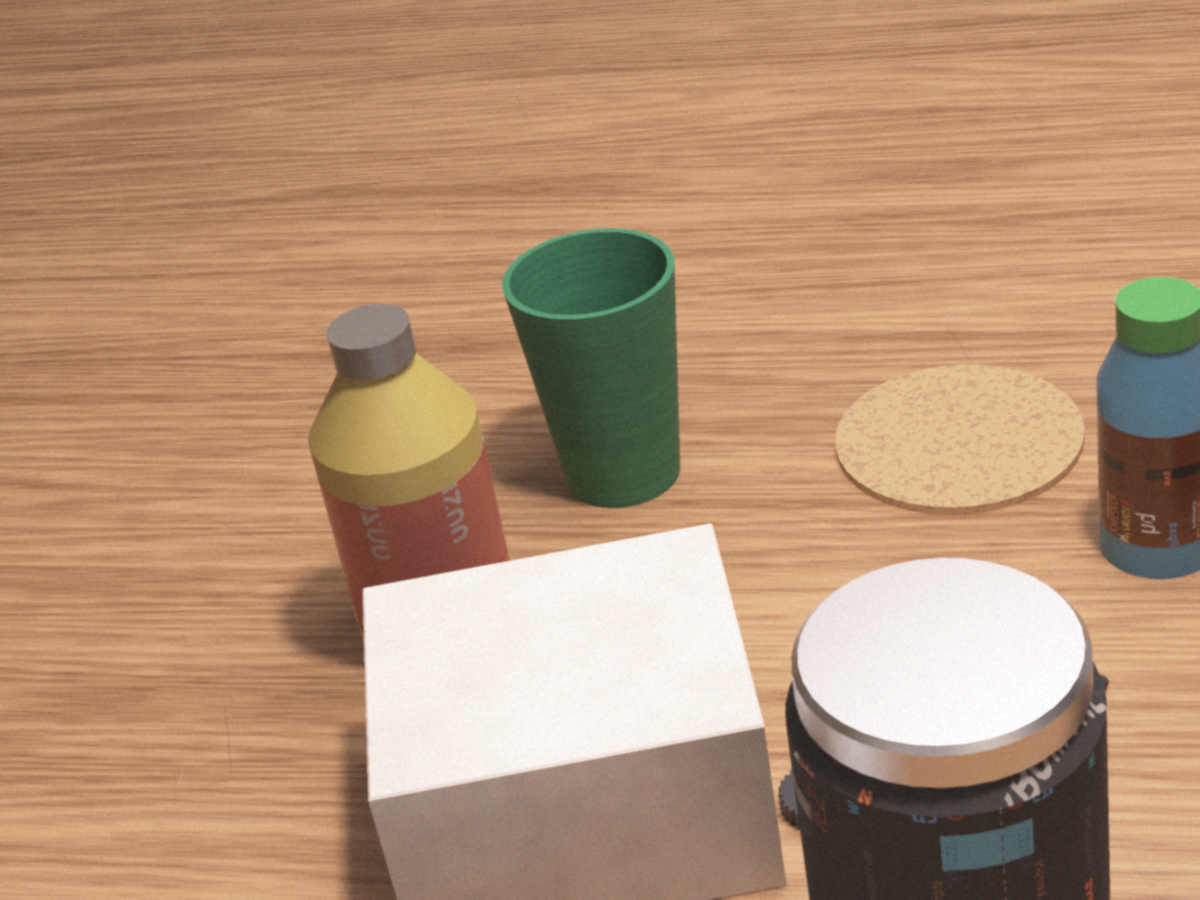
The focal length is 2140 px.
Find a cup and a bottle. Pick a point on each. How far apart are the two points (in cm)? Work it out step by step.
Cup: at (603, 359), depth ≈ 83.3 cm
Bottle: at (400, 460), depth ≈ 75.8 cm
Offset across the image ≈ 8.2 cm
Depth offset = 83.3 - 75.8 = 7.5 cm
Total distance = √(offset across the image² + depth offset²) = √(8.2² + 7.5²) = 11.1 cm
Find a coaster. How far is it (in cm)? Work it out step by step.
Pixel: (960, 439)
Edge pixels: (836, 449), (1083, 430)
Size in the image = √((1083 - 836)² + (449 - 430)²) = 248 px
Physical size ≈ 10.1 cm
Distance = focal length × physical size / size in the image = 2140 × 10.1 / 248 = 87.2 cm
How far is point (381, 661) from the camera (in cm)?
71.3
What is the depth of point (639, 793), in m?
0.670
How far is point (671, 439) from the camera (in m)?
0.878
